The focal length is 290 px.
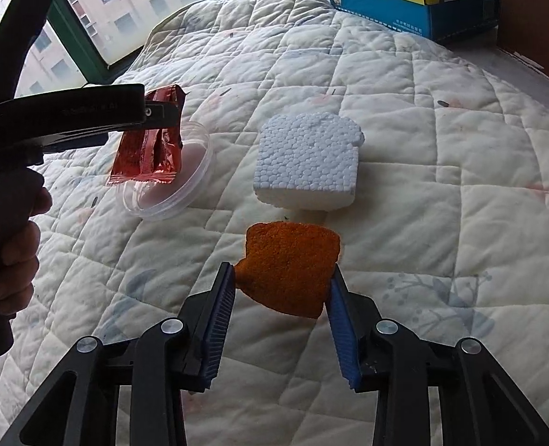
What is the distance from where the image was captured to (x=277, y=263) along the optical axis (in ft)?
0.378

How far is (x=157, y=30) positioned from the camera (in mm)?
424

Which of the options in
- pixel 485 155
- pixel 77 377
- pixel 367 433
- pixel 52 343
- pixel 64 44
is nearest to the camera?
pixel 77 377

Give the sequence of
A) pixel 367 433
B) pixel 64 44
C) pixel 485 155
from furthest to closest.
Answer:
pixel 64 44, pixel 485 155, pixel 367 433

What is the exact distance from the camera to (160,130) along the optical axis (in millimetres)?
207

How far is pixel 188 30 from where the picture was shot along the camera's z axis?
1.389 ft

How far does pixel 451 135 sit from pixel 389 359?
166mm

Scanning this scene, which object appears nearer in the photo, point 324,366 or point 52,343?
point 324,366

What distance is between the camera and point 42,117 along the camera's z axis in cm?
9.3

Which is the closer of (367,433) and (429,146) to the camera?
(367,433)

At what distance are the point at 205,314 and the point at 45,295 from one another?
0.238 m

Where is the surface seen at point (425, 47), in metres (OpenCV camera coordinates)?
(0.153, -0.173, 0.224)

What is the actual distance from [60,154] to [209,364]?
0.458 m

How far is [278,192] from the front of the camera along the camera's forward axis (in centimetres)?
15.5

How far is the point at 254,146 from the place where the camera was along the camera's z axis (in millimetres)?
220

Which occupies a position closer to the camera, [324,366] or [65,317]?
[324,366]

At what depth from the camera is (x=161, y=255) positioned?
0.191 metres

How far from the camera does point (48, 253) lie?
240mm

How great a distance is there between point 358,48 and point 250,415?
1.067 feet

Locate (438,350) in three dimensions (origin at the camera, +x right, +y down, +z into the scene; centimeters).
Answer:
(4.8, 3.9, 7.1)

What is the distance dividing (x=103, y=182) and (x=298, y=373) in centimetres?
26.5

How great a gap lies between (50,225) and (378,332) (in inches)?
13.70

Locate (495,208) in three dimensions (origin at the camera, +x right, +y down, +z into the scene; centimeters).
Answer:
(12.8, -0.5, 13.2)
